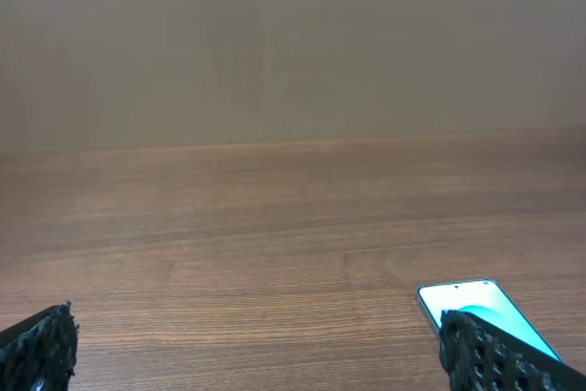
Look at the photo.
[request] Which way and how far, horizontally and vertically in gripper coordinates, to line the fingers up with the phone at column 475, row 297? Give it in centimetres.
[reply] right 17.1 centimetres; down 14.4 centimetres
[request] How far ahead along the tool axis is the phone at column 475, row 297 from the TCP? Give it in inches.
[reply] 6.9 inches
